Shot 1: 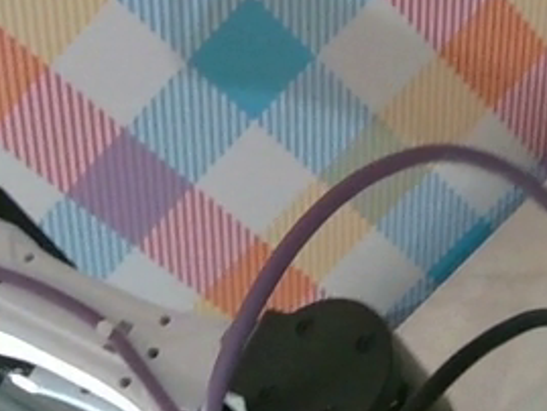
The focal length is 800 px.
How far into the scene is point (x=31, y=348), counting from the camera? 408 millimetres from the camera.
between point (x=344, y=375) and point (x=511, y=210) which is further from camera Point (x=511, y=210) lies farther out.
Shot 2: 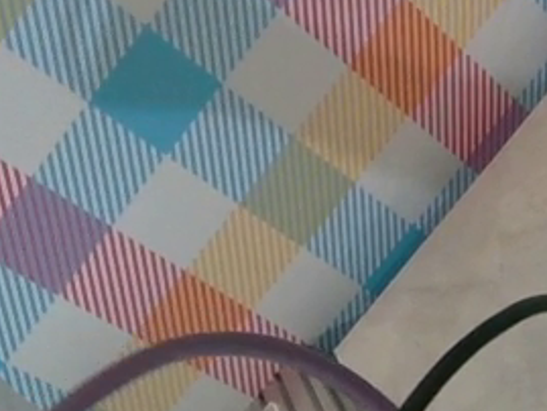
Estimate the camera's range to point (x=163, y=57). 735 millimetres, roughly.
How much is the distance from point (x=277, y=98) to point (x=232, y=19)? ~87 millimetres
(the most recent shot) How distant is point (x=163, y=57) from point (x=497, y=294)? I'd say 364 millimetres.
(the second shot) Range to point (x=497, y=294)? Looks like 674 millimetres.
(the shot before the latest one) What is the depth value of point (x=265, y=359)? Maybe 281 millimetres.
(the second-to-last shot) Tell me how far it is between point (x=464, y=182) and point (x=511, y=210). 70 millimetres
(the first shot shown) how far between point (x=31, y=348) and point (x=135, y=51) 400 millimetres or so.
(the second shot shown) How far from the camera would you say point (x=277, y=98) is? Depth: 772 millimetres.
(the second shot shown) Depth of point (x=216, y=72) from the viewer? Roughly 750 millimetres.
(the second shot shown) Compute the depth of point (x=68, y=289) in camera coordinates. Close to 797 millimetres.
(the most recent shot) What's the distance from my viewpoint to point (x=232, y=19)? Around 736 millimetres.
